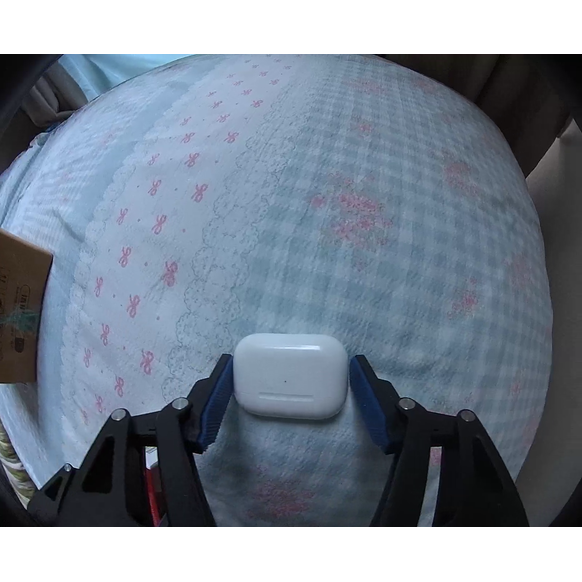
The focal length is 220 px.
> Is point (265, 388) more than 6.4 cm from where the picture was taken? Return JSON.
{"answer": true}
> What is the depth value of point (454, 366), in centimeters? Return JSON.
{"answer_cm": 10.6}
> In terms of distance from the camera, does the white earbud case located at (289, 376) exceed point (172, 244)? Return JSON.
{"answer": false}
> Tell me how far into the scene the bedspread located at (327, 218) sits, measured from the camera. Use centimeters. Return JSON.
{"answer_cm": 12.6}
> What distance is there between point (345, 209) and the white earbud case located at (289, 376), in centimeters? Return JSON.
{"answer_cm": 10.2}
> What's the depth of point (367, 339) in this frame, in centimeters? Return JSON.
{"answer_cm": 11.3}
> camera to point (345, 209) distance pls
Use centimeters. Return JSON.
{"answer_cm": 12.6}
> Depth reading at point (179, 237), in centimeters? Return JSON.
{"answer_cm": 12.9}
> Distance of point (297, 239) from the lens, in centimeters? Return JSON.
{"answer_cm": 12.4}
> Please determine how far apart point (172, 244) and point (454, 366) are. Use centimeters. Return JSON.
{"answer_cm": 19.6}
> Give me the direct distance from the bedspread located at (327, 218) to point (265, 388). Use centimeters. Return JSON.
{"answer_cm": 10.0}
